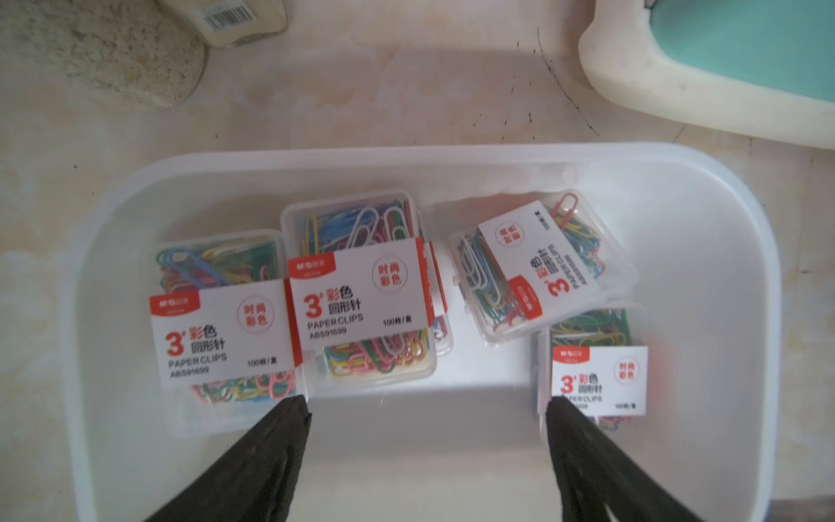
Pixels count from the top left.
fingertip centering move for the white storage box at (430,448) = 0 in right / 3 in down
